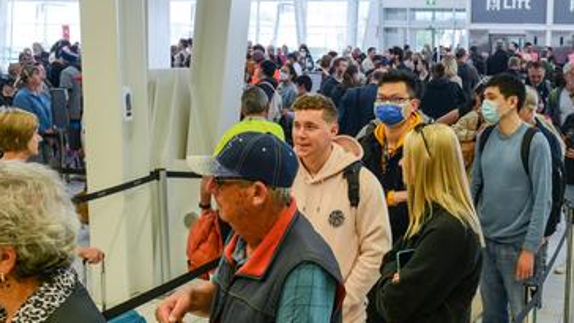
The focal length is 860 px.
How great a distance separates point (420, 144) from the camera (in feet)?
10.7

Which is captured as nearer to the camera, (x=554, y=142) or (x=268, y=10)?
(x=554, y=142)

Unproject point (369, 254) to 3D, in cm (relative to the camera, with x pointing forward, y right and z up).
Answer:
(346, 33, -37)

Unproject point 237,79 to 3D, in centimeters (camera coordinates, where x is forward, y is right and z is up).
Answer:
(756, -43, 71)

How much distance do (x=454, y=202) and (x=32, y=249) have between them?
1747 mm

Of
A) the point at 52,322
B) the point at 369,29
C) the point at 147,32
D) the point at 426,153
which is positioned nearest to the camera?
the point at 52,322

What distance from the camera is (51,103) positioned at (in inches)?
478

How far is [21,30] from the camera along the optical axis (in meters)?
32.6

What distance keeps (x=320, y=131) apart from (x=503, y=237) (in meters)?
1.65

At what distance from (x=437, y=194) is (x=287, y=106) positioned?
834 centimetres

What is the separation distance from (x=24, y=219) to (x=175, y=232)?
5.71 meters

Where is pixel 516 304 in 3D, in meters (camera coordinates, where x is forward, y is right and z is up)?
(4.76, 1.29, -0.81)

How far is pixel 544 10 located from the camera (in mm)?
15674

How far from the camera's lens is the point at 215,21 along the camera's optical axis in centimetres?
736

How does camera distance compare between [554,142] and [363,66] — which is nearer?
[554,142]

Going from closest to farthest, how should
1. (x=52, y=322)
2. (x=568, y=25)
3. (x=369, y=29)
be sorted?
1. (x=52, y=322)
2. (x=568, y=25)
3. (x=369, y=29)

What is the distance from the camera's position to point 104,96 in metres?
6.83

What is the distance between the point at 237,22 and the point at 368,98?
6.38ft

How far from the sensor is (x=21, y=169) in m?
1.98

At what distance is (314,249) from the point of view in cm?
221

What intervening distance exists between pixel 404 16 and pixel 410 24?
33cm

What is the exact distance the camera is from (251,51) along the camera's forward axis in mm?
15157
